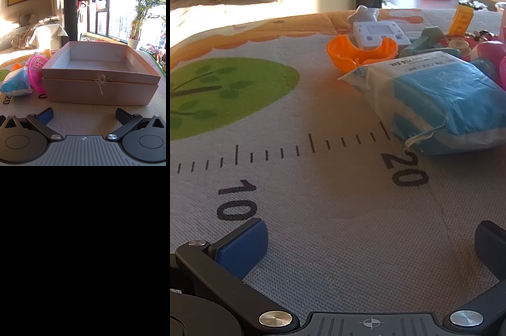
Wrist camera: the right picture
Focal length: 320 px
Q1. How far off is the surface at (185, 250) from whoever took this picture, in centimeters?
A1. 9.1 centimeters from the camera.

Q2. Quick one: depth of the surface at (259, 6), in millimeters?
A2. Roughly 789 millimeters from the viewpoint.

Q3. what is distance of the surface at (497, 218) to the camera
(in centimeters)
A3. Depth: 16.0 centimeters.

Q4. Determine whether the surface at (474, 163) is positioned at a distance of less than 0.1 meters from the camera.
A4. nope

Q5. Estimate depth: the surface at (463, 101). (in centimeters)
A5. Approximately 16.2 centimeters.

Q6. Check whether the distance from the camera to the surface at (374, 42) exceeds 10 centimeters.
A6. yep

